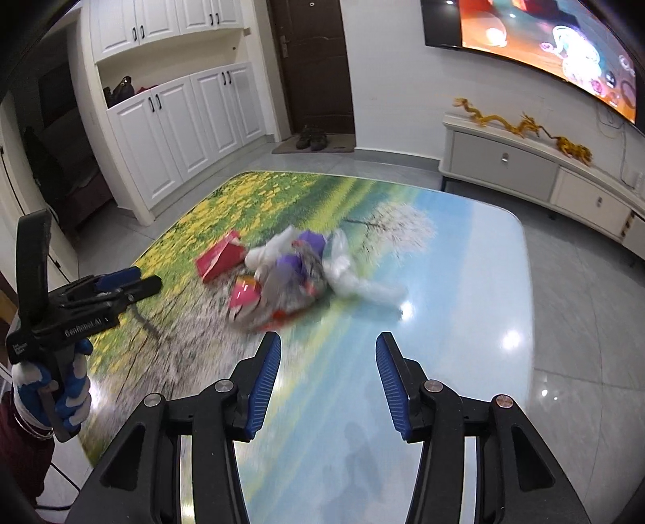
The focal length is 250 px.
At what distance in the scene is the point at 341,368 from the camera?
0.197m

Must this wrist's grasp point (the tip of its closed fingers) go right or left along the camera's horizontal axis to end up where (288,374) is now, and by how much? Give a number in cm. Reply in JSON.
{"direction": "left", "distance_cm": 3.5}

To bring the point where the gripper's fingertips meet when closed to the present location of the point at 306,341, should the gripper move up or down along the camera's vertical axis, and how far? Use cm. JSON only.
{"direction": "down", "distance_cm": 2.4}

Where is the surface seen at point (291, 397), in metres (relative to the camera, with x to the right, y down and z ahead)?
(-0.030, 0.100, 0.184)

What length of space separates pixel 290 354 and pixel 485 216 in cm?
32.5

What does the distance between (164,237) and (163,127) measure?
1.576 meters

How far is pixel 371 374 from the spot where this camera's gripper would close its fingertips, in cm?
8.3

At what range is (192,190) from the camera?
5.647ft

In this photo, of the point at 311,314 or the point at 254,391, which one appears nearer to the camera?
the point at 254,391

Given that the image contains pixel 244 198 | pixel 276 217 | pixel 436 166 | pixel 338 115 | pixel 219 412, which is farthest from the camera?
pixel 338 115

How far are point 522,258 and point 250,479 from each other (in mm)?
372

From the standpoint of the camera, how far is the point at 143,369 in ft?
0.682

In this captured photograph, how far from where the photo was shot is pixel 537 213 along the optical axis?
1.011 metres

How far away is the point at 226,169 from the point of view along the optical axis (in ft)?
6.251

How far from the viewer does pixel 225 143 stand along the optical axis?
6.034ft

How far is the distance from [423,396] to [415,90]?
5.086 feet

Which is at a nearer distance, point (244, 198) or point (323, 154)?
point (244, 198)

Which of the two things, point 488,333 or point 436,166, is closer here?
point 488,333

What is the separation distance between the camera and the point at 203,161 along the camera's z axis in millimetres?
1715

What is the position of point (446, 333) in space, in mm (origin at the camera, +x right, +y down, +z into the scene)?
(107, 54, 203)

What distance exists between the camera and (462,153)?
38.39 inches

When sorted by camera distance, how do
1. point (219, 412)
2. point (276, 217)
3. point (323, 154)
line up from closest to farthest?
point (219, 412) → point (276, 217) → point (323, 154)

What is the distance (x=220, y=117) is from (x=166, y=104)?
1.827 ft

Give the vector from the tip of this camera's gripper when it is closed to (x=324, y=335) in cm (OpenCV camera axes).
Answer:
(-0.4, 1.9, 9.2)

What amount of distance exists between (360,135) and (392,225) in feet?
4.795

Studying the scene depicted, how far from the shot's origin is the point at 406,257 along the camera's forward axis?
10.77 inches

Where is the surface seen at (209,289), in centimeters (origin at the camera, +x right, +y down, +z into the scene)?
(-14.4, 1.9, 28.0)
